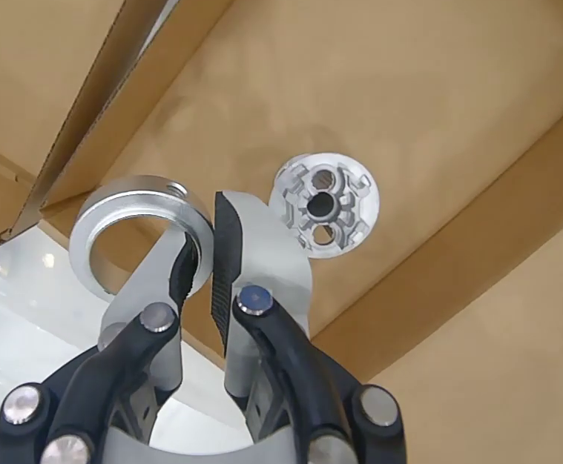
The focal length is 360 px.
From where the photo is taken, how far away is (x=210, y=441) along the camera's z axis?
33.8cm

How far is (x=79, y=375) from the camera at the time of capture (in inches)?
2.67

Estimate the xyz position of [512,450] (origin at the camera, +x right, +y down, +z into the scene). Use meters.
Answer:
(0.135, 0.128, 0.236)

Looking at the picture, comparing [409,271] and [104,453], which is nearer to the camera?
[104,453]

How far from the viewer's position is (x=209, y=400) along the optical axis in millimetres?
219

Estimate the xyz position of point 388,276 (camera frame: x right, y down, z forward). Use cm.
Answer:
(7.3, 3.2, 27.0)

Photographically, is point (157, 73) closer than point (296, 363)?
No

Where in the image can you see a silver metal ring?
(134, 187)

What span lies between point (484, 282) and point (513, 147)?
9.3 centimetres

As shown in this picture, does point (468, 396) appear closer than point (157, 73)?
No

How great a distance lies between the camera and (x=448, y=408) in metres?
0.232

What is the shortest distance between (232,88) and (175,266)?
0.512ft

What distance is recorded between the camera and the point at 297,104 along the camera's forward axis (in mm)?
226

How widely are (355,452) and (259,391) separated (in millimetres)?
24

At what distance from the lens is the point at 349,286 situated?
274 mm

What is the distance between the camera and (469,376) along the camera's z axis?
0.225 meters

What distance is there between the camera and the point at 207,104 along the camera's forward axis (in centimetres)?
22.2

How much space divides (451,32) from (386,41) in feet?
0.123
